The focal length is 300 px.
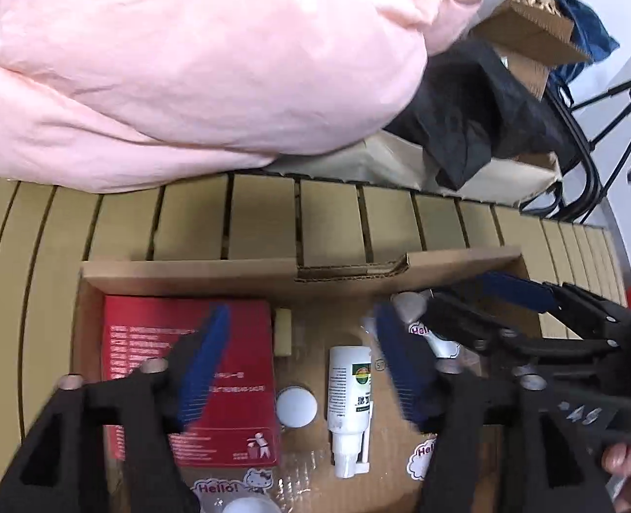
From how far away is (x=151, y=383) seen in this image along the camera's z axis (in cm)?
6.6

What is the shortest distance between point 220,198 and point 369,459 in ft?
0.784

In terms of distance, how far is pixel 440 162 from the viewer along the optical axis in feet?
0.916

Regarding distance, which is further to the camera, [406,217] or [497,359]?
[406,217]

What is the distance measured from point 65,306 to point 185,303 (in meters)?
0.118

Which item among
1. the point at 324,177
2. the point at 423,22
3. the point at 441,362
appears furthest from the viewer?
the point at 324,177

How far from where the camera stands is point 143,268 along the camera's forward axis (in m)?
0.137

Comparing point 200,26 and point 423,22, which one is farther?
point 423,22

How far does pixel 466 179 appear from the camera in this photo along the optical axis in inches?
11.53

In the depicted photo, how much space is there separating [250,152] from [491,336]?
0.192 m

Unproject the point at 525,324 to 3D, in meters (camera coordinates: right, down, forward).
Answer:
(0.173, 0.060, 0.200)

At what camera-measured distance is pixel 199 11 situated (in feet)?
0.344

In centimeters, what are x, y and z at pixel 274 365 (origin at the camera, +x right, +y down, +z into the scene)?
(-2.7, 7.5, 19.7)

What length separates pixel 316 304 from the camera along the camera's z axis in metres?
0.214

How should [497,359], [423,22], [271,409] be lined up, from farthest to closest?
[423,22], [271,409], [497,359]

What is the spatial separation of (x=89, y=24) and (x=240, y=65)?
92 millimetres

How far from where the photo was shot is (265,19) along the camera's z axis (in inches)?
4.64

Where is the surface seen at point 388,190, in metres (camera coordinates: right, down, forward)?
(0.071, -0.062, 0.281)

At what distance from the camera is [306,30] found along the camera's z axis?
0.419 ft

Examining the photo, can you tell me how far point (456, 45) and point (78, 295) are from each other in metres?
0.365

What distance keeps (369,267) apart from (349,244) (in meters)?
0.067

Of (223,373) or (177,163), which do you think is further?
(177,163)

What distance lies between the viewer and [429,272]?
195 mm
